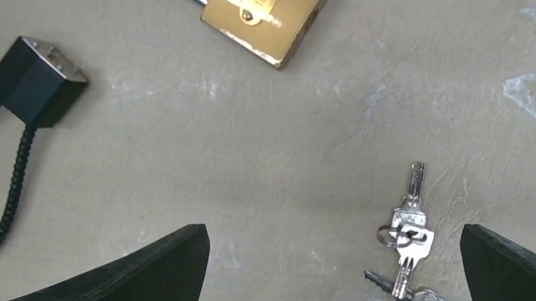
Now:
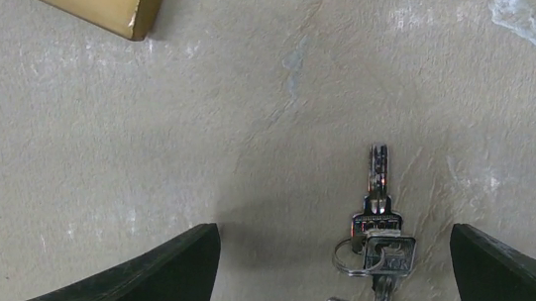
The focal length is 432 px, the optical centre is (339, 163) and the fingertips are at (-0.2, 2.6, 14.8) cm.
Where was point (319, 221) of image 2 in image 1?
[369, 210]
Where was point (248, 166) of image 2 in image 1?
[328, 163]
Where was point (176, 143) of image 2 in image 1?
[284, 140]
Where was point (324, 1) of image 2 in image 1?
[398, 65]
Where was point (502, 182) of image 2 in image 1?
[499, 202]
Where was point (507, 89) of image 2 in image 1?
[508, 139]
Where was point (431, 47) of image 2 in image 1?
[462, 104]
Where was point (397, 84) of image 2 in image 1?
[437, 125]
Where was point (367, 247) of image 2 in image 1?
[400, 233]
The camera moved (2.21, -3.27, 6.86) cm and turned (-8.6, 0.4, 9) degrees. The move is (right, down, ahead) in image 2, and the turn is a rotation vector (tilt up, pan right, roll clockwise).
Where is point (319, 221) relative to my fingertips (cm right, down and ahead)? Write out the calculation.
Match in image 1: (369, 210)
Lens distortion: small
Corrected for the turn = (369, 210) rotated by (8.6, -0.4, -9) degrees = (368, 140)
Parallax in y = 140 − 221 = -81 px
Pixels from centre = 140 − 163 = -23 px
Depth = (focal length × move down − pixels from centre × move ahead) / parallax = (432 × (-3.27) − (-23) × 6.86) / (-81) = (-1412.64 − (-157.78)) / (-81) = -1254.86 / (-81) = 15.5 cm
Right of the camera = (x − centre x) × depth / focal length = (319 − 339) × 15.5 / 432 = -0.7 cm
Down from the camera = (y − centre y) × depth / focal length = (221 − 163) × 15.5 / 432 = 2.1 cm
From the fingertips = (right, down, depth) − fingertips = (-0.7, 2.1, 15.5) − (-0.2, 2.6, 14.8) = (-0.5, -0.5, 0.7) cm
If I closed now, would that point be between the fingertips? maybe
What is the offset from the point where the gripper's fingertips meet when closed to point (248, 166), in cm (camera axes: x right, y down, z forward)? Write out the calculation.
Match in image 1: (328, 163)
Lens distortion: small
Corrected for the turn = (328, 163) rotated by (8.6, -0.4, -9) degrees = (320, 100)
Parallax in x = 320 − 248 = 72 px
Pixels from centre = 320 − 339 = -19 px
Depth = (focal length × move right − pixels from centre × move ahead) / parallax = (432 × 2.21 − (-19) × 6.86) / 72 = (954.72 − (-130.34)) / 72 = 1085.06 / 72 = 15.1 cm
Right of the camera = (x − centre x) × depth / focal length = (248 − 339) × 15.1 / 432 = -3.2 cm
Down from the camera = (y − centre y) × depth / focal length = (166 − 163) × 15.1 / 432 = 0.1 cm
From the fingertips = (right, down, depth) − fingertips = (-3.2, 0.1, 15.1) − (-0.2, 2.6, 14.8) = (-3.0, -2.5, 0.3) cm
If I closed now, would that point be between the fingertips? no
